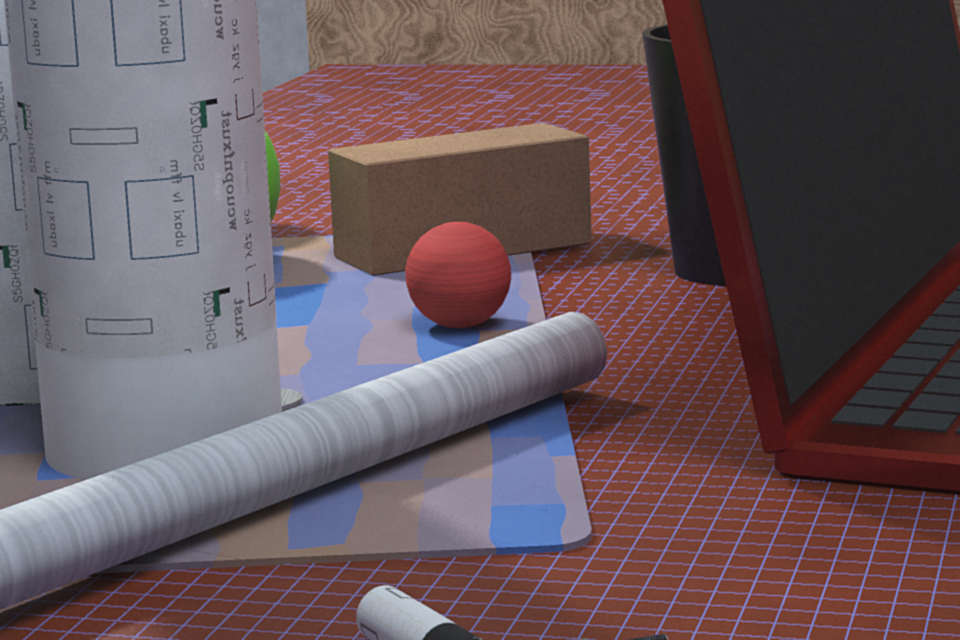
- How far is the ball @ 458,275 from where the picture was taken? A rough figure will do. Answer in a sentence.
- The distance from the camera to the ball @ 458,275 is 845 millimetres.
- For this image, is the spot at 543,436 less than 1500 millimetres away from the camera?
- yep
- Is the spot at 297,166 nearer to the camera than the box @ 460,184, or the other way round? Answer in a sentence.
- Of the box @ 460,184 and the spot at 297,166, the lower depth value goes to the box @ 460,184.
